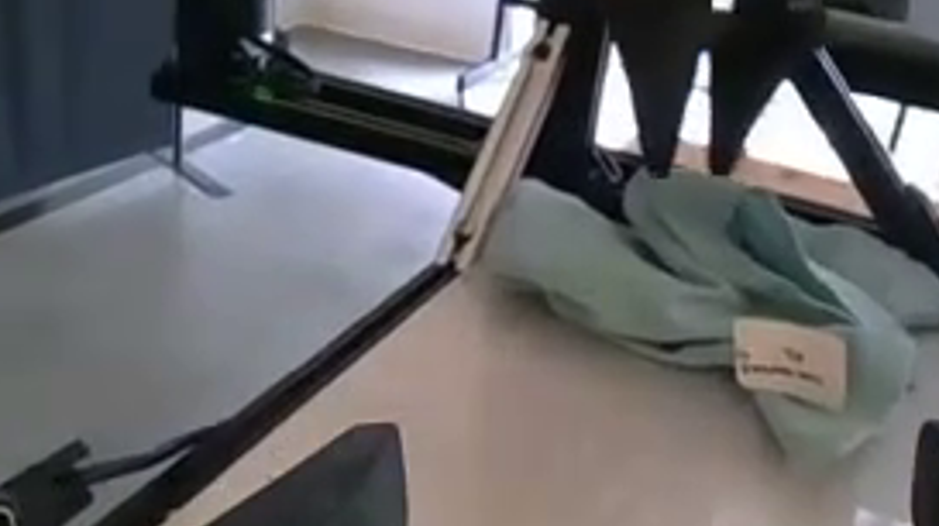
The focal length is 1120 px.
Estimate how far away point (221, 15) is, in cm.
69.7
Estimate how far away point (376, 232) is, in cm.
255.2
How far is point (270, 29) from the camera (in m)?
0.72
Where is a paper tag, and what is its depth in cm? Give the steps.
Position in the image: (789, 355)
Edge pixels: (735, 352), (847, 374)
Span in pixels = sqrt((847 - 735)^2 + (374 - 352)^2) = 114 px
Real span: about 4.6 cm
Distance = focal length * real span / span in pixels = 1120 * 4.6 / 114 = 45.2 cm
